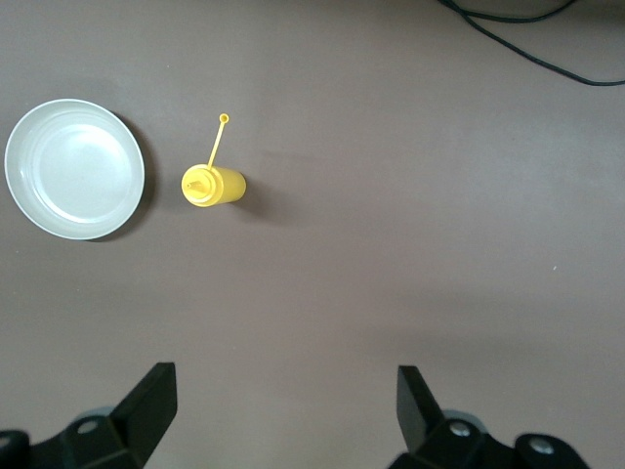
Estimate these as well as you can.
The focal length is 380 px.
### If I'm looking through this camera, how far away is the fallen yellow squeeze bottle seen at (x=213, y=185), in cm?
41.4

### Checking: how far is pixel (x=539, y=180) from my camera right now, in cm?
55.7

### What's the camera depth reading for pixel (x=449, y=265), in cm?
57.3

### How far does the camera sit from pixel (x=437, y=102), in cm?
54.4

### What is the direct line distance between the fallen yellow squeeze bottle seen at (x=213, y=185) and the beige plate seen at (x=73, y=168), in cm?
28.2

